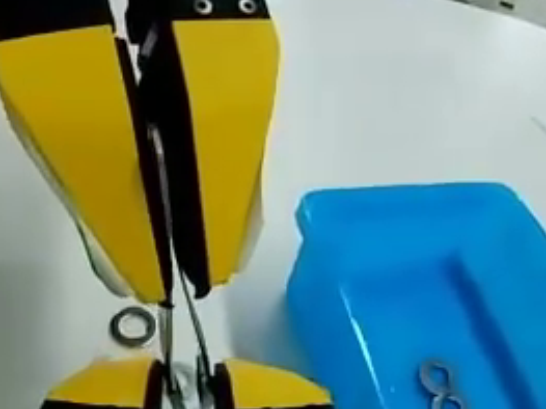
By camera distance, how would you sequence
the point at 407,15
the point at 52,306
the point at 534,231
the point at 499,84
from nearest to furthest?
the point at 52,306
the point at 534,231
the point at 499,84
the point at 407,15

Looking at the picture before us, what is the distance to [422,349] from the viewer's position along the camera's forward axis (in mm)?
184

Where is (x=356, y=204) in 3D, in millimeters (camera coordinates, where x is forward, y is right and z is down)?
(173, 33, 0)

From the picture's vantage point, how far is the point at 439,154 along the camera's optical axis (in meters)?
0.315

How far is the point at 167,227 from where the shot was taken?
0.246ft

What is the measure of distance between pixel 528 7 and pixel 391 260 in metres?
3.354

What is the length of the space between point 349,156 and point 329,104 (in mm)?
66

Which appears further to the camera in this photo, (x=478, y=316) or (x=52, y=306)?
(x=478, y=316)

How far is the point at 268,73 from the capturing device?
75 millimetres

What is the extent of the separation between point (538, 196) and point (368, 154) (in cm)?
15.3

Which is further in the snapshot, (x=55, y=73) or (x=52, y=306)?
(x=52, y=306)

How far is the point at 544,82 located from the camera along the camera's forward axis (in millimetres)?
536

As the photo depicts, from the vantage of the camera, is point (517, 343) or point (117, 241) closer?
point (117, 241)

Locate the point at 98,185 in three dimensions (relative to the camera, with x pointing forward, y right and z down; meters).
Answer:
(0.062, -0.026, -0.003)

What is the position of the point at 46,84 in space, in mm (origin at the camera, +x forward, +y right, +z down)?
(58, -34, -18)

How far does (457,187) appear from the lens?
19.2 centimetres

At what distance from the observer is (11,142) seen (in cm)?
22.9

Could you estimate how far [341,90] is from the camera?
0.359 metres

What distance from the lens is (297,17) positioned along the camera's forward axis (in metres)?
0.480

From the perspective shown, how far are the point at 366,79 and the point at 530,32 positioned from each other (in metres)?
0.682

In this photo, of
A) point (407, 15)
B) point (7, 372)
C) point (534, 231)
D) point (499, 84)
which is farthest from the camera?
point (407, 15)

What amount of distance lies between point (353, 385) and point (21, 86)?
12.4 centimetres
